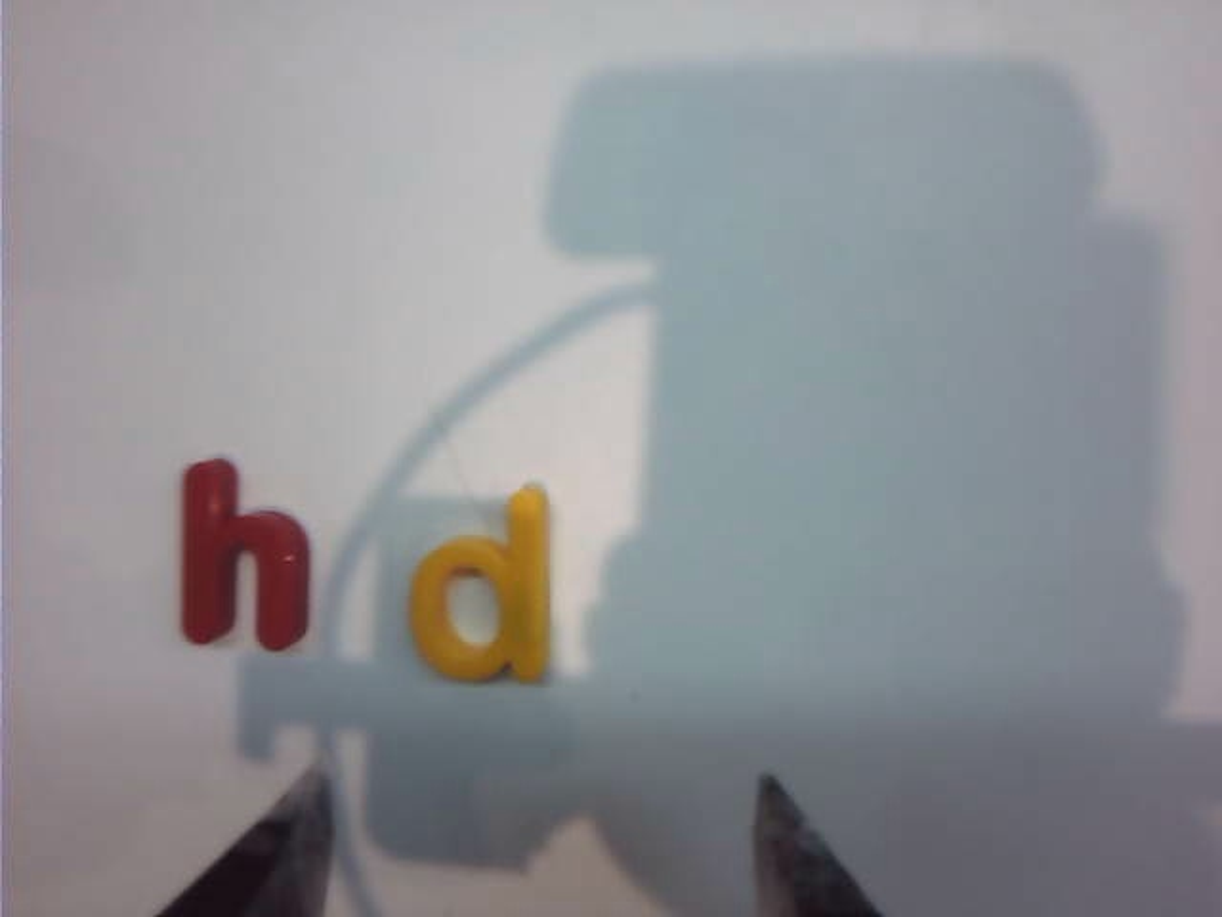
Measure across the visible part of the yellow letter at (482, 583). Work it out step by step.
Real size ≈ 2.3 cm
Opposite edges: (413, 583), (548, 583)
Size in pixels = 548 - 413 = 135 px
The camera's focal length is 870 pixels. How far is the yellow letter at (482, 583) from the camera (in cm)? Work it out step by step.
Distance from the camera = focal length · real size / size in pixels = 870 · 2.3 / 135 = 14.8 cm
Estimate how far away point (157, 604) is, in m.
0.160
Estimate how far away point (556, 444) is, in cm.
14.8
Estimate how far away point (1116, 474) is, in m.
0.137
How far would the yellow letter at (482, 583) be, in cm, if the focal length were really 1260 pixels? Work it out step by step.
Distance from the camera = focal length · real size / size in pixels = 1260 · 2.3 / 135 = 21.5 cm
